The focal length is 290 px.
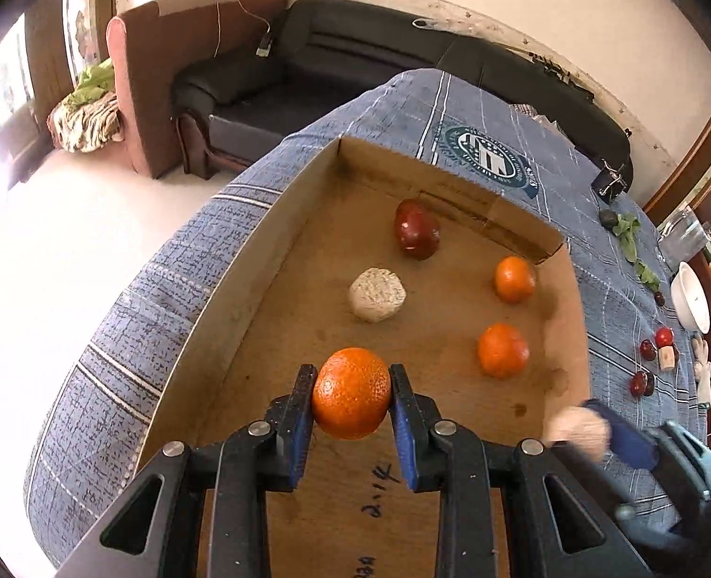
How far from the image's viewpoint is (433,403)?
0.305ft

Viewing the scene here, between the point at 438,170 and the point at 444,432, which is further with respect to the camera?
the point at 438,170

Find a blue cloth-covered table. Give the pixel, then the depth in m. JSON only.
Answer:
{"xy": [495, 121], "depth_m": 0.392}

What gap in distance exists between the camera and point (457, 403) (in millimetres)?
144

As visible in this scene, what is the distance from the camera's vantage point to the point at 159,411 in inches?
3.30

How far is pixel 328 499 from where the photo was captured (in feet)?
0.352

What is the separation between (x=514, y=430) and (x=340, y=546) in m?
0.119

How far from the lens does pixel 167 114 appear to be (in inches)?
36.57

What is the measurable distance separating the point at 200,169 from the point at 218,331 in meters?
1.383

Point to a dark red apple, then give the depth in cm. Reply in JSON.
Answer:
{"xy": [416, 228], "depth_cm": 17.2}

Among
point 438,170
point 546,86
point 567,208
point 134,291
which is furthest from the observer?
point 546,86

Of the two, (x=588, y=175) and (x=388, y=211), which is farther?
(x=588, y=175)

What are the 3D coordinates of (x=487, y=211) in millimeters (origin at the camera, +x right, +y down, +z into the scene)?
(103, -61, 204)

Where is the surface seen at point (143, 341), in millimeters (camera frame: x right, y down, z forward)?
(-112, 27, 121)

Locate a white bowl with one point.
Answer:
[691, 301]

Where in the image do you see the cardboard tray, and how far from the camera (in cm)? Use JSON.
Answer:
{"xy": [259, 262], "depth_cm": 14.2}

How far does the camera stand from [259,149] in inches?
36.98

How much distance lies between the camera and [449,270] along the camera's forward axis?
191 mm

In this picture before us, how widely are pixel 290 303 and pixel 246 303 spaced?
0.026 m

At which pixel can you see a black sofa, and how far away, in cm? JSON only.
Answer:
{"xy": [355, 50], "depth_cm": 97.0}

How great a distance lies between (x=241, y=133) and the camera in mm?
903

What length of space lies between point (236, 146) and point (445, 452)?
1.181m
